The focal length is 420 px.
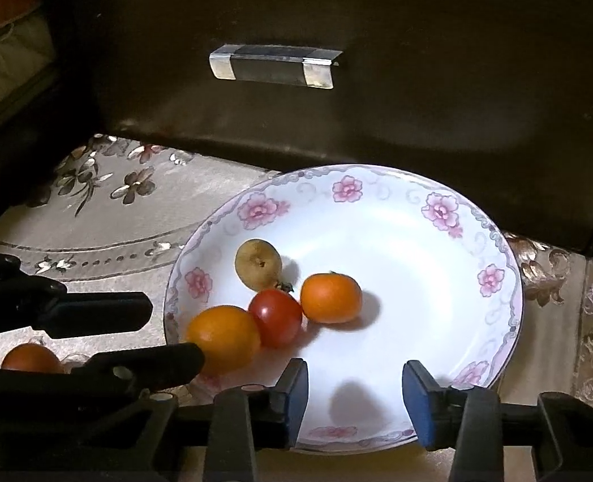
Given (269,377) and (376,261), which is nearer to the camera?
(269,377)

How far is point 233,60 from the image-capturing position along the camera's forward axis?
0.827ft

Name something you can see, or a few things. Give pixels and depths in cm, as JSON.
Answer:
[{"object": "brownish fruit", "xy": [258, 264], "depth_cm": 22.3}, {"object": "mandarin", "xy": [331, 298], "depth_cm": 19.8}, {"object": "orange", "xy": [222, 338], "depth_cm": 17.5}, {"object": "red tomato", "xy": [276, 317], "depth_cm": 19.7}, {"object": "shiny handle", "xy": [275, 65], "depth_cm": 24.2}]

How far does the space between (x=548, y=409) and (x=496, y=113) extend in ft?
0.61

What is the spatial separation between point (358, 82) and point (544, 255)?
15.7 cm

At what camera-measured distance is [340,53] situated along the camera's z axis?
23.2cm

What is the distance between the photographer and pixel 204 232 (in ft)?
0.79

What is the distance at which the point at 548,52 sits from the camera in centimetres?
17.2

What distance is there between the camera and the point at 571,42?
161 mm

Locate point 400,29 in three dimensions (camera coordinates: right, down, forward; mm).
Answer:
(54, -119, 207)

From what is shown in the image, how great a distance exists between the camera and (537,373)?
180 mm

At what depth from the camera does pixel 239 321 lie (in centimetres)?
18.0

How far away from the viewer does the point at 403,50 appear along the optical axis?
0.706 feet

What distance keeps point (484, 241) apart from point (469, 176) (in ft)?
0.19

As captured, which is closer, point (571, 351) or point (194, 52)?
point (571, 351)

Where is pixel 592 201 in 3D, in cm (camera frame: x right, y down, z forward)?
(18.1, -2.8, 21.1)

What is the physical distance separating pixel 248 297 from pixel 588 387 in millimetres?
193
